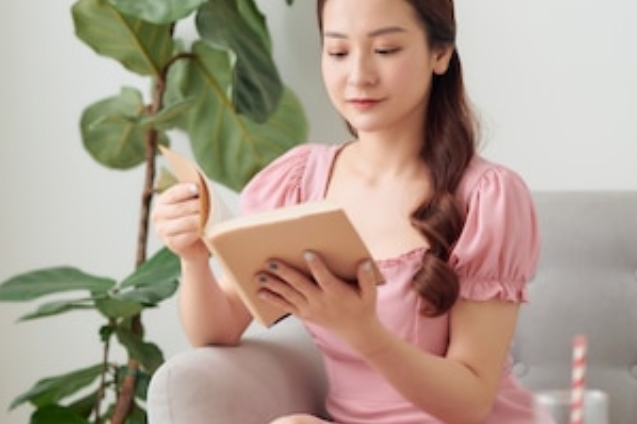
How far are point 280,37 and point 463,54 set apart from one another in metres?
0.37

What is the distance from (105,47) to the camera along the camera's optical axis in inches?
116

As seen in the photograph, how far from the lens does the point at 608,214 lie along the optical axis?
2.60 metres

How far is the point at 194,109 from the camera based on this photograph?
299 cm

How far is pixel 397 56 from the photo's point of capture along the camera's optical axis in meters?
2.19

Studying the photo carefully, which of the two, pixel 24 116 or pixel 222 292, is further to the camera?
pixel 24 116

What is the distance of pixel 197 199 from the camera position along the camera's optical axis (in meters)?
2.06

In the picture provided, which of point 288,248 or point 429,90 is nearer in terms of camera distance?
point 288,248

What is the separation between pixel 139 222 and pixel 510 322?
1184mm

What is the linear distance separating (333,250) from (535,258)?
1.54 ft

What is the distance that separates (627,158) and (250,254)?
1.19 meters

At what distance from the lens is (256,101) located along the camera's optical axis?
9.24ft

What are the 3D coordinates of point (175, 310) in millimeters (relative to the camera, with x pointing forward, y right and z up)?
(3167, -286, -197)

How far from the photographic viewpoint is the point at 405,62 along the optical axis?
7.20 feet

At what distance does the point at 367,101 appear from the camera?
7.23 ft

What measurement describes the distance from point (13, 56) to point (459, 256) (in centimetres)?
142

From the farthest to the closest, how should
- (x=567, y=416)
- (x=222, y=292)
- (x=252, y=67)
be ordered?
1. (x=252, y=67)
2. (x=222, y=292)
3. (x=567, y=416)

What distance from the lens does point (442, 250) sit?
2.19 metres

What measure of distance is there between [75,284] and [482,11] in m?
0.90

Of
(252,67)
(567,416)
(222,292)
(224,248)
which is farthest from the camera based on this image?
(252,67)

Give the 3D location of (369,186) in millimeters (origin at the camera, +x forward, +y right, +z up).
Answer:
(2318, 74, 37)

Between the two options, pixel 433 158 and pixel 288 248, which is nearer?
pixel 288 248

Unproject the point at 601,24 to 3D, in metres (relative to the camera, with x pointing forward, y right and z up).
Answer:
(2.87, 0.51, 0.34)
